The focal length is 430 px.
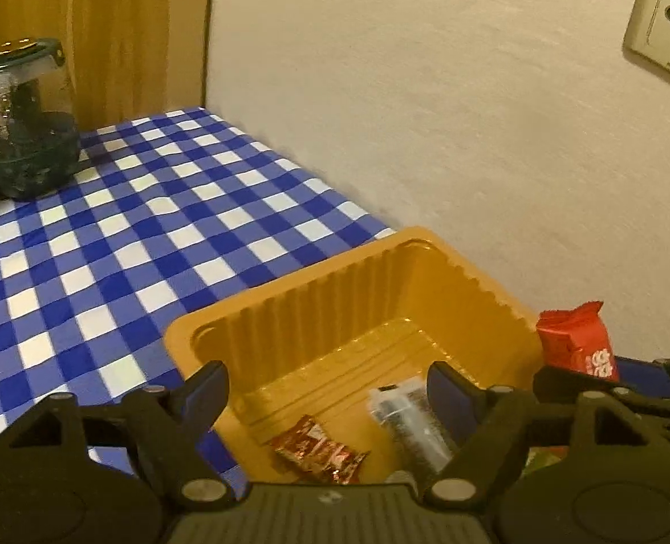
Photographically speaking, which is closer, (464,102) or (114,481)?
(114,481)

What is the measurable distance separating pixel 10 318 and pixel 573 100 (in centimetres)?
46.1

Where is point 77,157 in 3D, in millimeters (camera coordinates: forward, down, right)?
(406, -129, -291)

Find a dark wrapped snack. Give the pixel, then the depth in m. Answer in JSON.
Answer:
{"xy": [412, 426], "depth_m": 0.240}

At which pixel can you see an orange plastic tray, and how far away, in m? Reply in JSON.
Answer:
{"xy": [341, 292], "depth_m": 0.284}

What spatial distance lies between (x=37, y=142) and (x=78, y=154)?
0.073m

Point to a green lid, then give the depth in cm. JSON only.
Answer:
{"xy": [44, 49], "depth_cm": 30.2}

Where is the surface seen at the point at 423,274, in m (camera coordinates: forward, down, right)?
(0.319, 0.002, 0.067)

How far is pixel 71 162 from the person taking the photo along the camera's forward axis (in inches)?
15.63

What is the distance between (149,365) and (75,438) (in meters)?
0.217

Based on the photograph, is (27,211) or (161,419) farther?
(27,211)

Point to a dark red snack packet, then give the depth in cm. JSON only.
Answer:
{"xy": [321, 449], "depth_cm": 23.4}

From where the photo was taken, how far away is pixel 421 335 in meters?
0.327

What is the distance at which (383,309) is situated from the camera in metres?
0.323

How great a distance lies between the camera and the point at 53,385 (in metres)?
0.239

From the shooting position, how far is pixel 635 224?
0.254 meters

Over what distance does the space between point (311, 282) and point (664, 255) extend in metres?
0.257

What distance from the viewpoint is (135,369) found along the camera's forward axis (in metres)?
0.264

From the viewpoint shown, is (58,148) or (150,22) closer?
(58,148)

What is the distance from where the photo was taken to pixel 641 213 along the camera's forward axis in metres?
0.247

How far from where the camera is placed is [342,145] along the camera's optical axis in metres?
0.438
